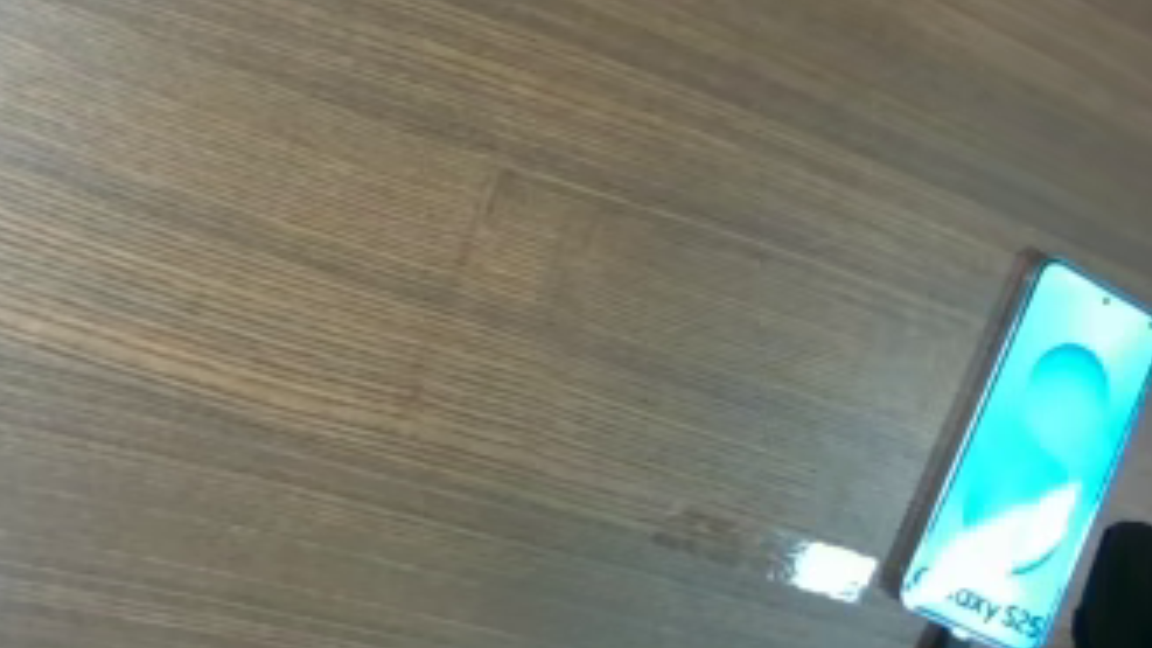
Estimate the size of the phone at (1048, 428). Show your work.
True span ~ 14.5 cm
Edge pixels: (965, 631), (1106, 288)
Apparent span = sqrt((1106 - 965)**2 + (631 - 288)**2) = 371 px
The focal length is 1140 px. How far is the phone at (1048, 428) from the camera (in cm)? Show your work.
Depth = focal length * true span / apparent span = 1140 * 14.5 / 371 = 44.6 cm
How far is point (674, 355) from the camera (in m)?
0.402
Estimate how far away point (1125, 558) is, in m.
0.089
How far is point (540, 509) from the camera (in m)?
0.389
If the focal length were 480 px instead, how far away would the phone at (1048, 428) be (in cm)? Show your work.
Depth = focal length * true span / apparent span = 480 * 14.5 / 371 = 18.8 cm
